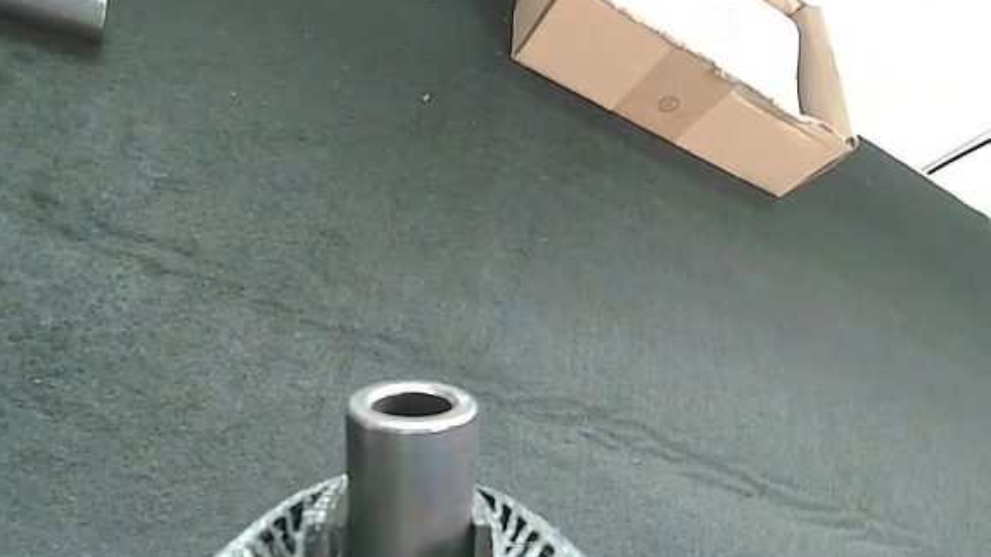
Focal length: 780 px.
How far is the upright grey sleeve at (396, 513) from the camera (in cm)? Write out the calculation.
Real span: about 1.9 cm
Endpoints: (348, 513), (471, 515)
Span in pixels = sqrt((471 - 348)^2 + (515 - 513)^2) = 123 px
Depth = focal length * real span / span in pixels = 780 * 1.9 / 123 = 12.0 cm
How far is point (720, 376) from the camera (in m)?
0.371
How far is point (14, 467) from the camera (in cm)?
21.3
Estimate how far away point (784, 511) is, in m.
0.354
